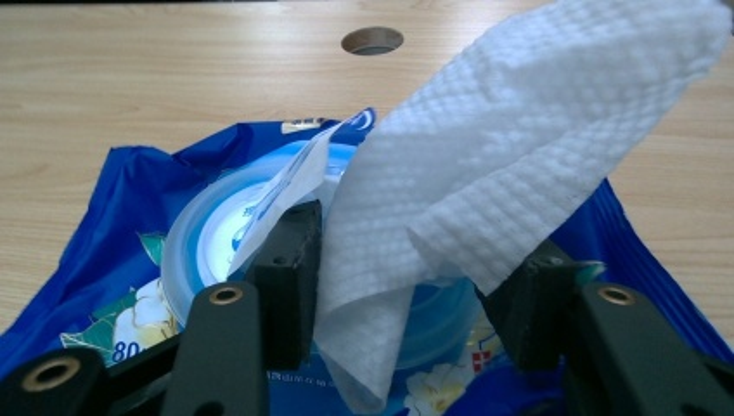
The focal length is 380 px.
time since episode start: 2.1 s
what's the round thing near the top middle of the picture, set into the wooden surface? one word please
hole
Are the camera and pixel (400, 266) less than 10 centimeters apart?
yes
From the camera's point of view, which is nearer: pixel (589, 99) or pixel (32, 184)? Answer in a sentence.
Between pixel (589, 99) and pixel (32, 184), the one more in the foreground is pixel (589, 99).
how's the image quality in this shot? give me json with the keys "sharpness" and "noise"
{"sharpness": "a bit soft", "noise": "some grain"}
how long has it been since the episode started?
2.1 seconds
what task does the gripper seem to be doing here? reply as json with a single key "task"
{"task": "pulling a wipe out of a packet"}
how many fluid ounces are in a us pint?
16 fluid ounces
